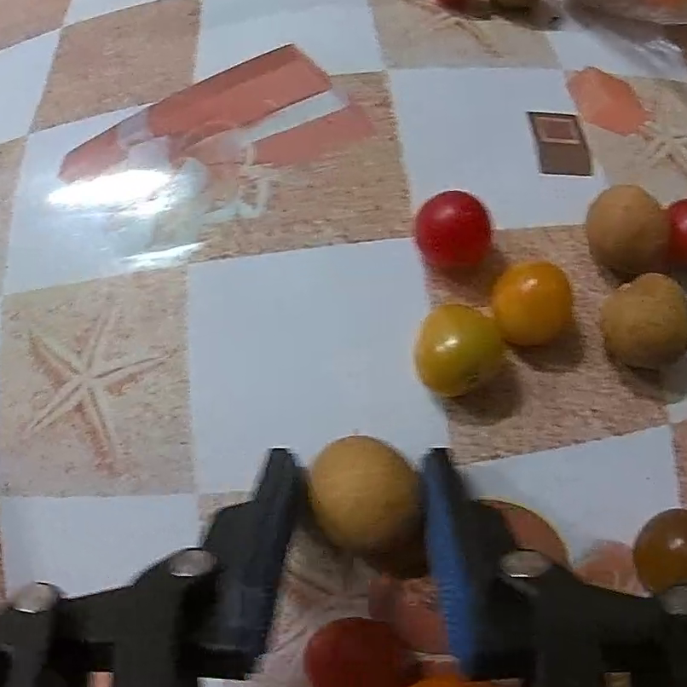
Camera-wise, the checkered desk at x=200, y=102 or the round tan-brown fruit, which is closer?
round tan-brown fruit
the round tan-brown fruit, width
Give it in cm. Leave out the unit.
2.4
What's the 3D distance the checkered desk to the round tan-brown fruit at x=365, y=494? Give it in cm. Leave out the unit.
13.5
